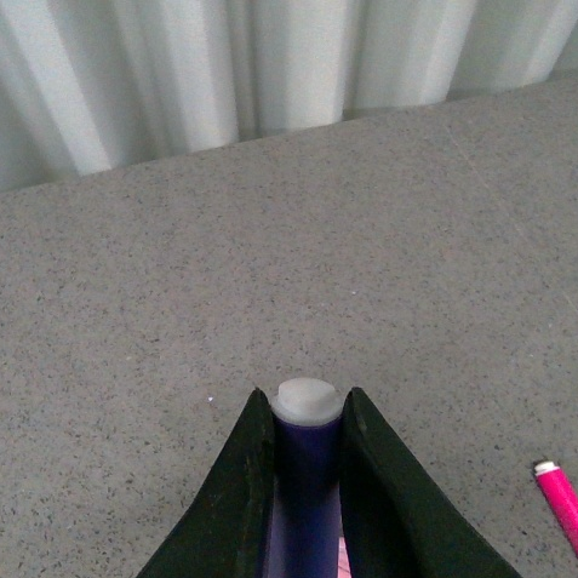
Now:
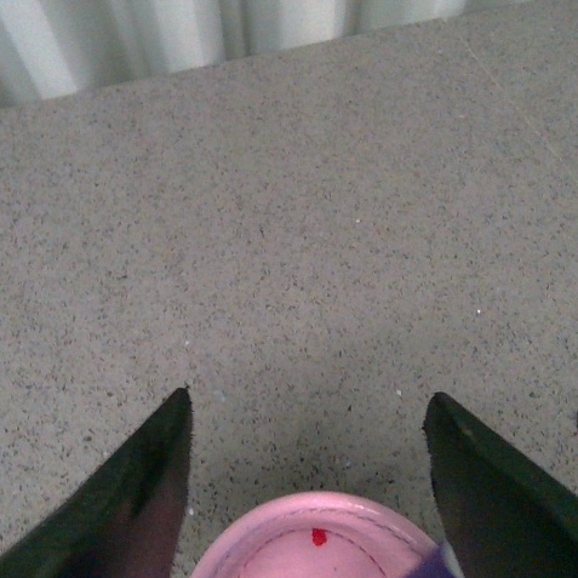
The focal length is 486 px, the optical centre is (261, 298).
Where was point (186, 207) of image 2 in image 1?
[207, 278]
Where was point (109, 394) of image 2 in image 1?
[146, 443]
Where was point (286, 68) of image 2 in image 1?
[292, 150]
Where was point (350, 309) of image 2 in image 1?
[347, 371]
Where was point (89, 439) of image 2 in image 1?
[130, 481]
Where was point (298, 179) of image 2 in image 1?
[303, 254]
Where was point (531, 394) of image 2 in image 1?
[496, 446]
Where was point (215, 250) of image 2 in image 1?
[233, 317]
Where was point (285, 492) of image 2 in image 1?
hidden
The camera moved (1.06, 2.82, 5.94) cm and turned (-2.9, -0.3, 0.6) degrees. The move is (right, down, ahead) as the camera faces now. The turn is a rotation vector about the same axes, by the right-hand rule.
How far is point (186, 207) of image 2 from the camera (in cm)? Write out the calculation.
Same point in image 1: (207, 278)
Lens distortion: small
Corrected for the turn = (207, 278) rotated by (2.9, 0.3, -0.6) degrees = (209, 254)
Disparity in y = 254 - 207 = 47 px
Pixels from centre = 254 - 298 = -44 px
Depth = (focal length * move down - pixels from centre * move ahead) / disparity = (486 * 2.82 - (-44) * 5.94) / 47 = (1370.52 - (-261.36)) / 47 = 1631.88 / 47 = 34.7 cm
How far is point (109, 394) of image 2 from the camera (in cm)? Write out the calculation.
Same point in image 1: (146, 443)
Lens distortion: small
Corrected for the turn = (146, 443) rotated by (2.9, 0.3, -0.6) degrees = (152, 418)
Disparity in x = 152 - 109 = 43 px
Pixels from centre = 152 - 261 = -109 px
Depth = (focal length * move right - pixels from centre * move ahead) / disparity = (486 * 1.06 - (-109) * 5.94) / 43 = (515.16 - (-647.46)) / 43 = 1162.62 / 43 = 27.0 cm
